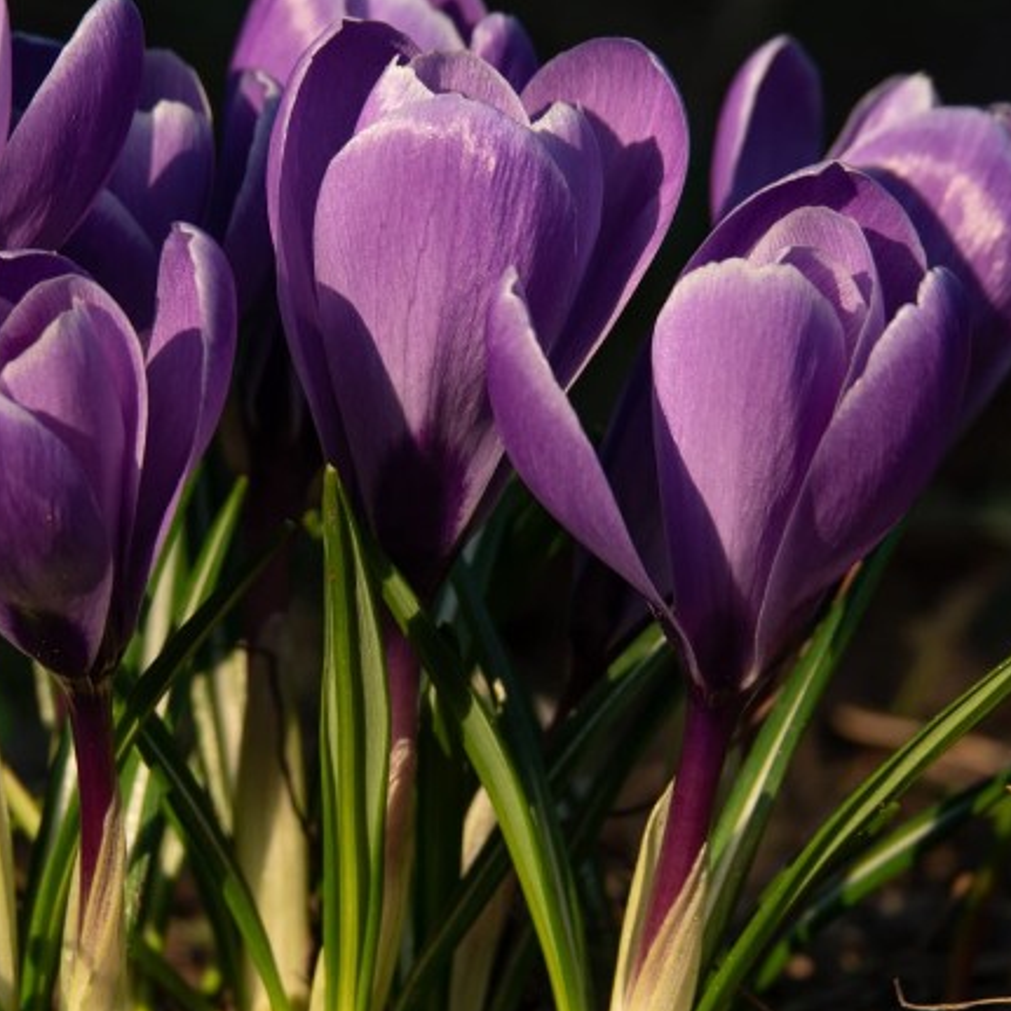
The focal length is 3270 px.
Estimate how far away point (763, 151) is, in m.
0.33
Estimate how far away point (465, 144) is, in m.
0.28
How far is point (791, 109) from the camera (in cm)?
33.6
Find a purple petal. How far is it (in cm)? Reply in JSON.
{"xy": [430, 303], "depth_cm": 29.0}
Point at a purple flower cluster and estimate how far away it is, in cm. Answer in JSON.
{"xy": [350, 256], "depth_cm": 29.0}
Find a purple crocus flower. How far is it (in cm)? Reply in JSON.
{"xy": [756, 437], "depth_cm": 28.6}
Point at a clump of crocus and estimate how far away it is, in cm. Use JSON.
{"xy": [270, 371], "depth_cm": 32.9}
